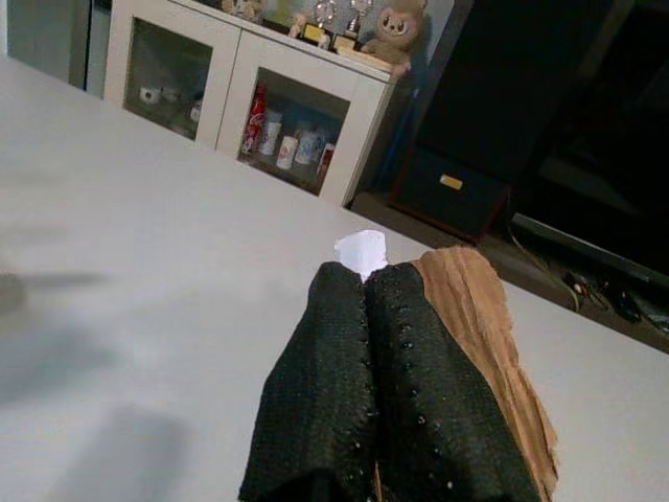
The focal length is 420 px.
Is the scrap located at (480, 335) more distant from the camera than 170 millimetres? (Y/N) N
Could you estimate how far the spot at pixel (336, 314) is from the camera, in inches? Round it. I'd estimate 3 inches.
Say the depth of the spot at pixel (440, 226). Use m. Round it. Maybe 0.99 metres.
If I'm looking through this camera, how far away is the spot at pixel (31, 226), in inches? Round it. It's 13 inches away.
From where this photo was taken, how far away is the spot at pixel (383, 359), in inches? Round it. Approximately 3 inches.
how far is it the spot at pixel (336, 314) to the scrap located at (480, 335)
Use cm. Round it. It comes to 7 centimetres.
